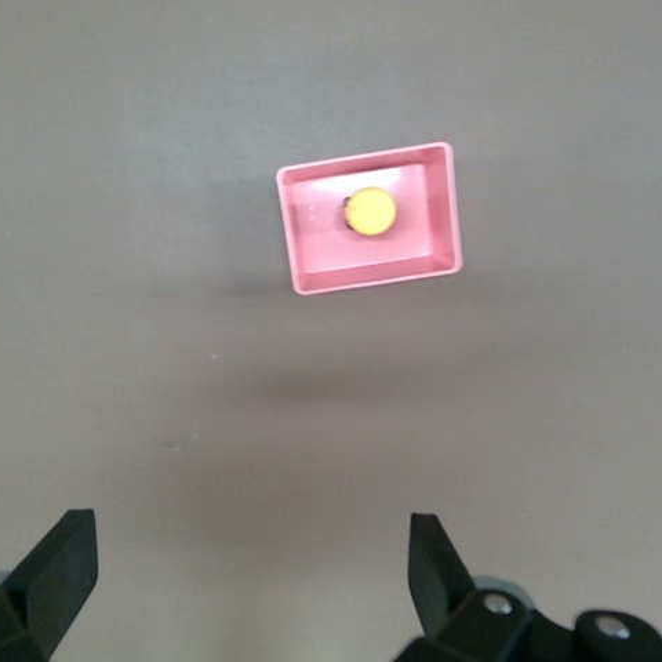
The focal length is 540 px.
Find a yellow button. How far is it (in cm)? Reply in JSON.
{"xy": [370, 210], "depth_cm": 43.7}
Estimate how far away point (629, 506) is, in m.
0.577
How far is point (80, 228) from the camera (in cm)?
52.6
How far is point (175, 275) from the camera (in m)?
0.534
